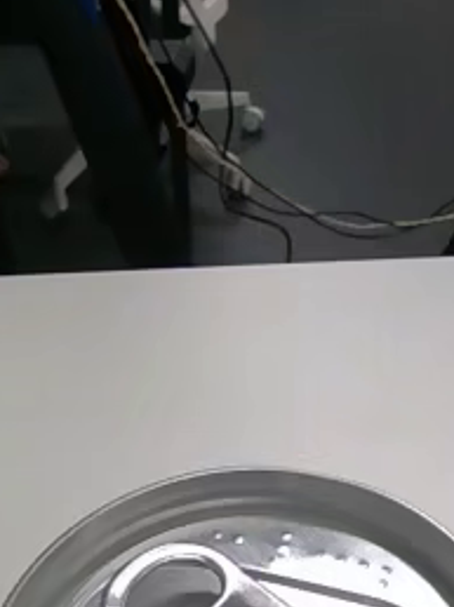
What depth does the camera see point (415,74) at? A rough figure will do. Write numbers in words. two hundred eighty-five centimetres
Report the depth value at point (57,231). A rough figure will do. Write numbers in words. two hundred six centimetres
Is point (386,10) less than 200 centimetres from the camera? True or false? false
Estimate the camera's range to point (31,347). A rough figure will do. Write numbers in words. thirty centimetres
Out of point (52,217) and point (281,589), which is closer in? point (281,589)
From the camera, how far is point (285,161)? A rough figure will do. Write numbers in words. two hundred thirty-five centimetres
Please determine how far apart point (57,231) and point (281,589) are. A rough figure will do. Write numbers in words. two hundred one centimetres
